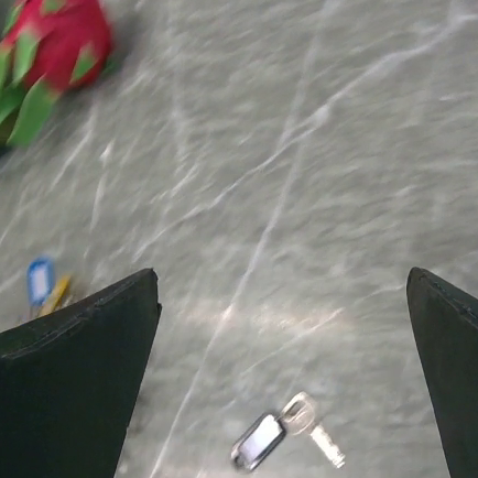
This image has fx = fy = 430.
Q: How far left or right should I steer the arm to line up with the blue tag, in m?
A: Left by 0.251 metres
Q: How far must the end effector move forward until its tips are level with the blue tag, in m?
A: 0.152 metres
